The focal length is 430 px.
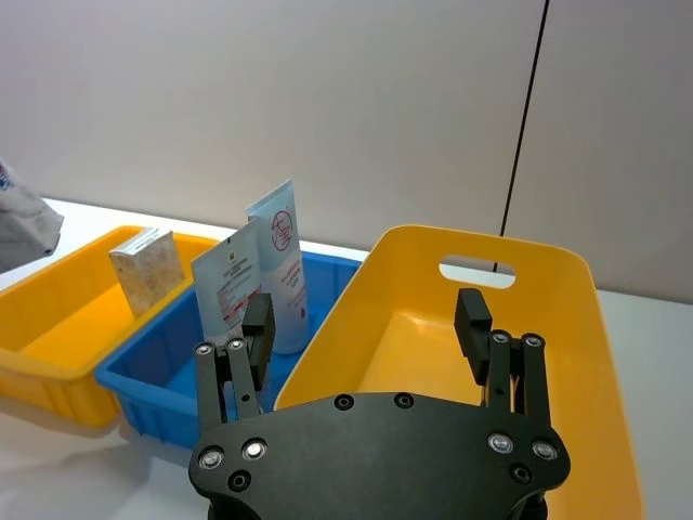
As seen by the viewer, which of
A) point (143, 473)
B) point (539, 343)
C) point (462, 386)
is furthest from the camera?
point (462, 386)

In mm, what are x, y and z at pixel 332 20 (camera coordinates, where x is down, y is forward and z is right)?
(-276, 490, -18)

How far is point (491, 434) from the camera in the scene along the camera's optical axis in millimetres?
108

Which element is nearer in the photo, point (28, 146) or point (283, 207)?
point (283, 207)

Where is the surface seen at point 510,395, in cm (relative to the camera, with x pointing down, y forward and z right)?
(4.5, 13.8, 5.3)

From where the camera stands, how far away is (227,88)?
0.579 metres

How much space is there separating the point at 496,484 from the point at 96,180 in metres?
0.843

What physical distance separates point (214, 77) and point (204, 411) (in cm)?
54.8

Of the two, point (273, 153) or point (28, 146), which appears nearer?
point (273, 153)

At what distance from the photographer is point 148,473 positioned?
347mm

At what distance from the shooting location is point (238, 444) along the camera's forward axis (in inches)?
4.34

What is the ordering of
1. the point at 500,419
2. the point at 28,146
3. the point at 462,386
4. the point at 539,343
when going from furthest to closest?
the point at 28,146 > the point at 462,386 > the point at 539,343 > the point at 500,419

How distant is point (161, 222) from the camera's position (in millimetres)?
716

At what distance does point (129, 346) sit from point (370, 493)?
0.331 m

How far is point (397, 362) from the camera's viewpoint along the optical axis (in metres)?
0.452

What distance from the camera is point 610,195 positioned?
0.478m

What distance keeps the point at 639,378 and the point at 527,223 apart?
20.9cm

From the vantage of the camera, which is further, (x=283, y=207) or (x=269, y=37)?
(x=269, y=37)

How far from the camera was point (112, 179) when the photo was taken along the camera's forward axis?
2.441 ft

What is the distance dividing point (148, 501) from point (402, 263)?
324 mm

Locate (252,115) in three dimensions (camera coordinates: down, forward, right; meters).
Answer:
(-0.198, 0.587, -0.132)

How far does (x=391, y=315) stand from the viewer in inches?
19.90

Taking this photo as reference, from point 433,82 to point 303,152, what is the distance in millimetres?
198
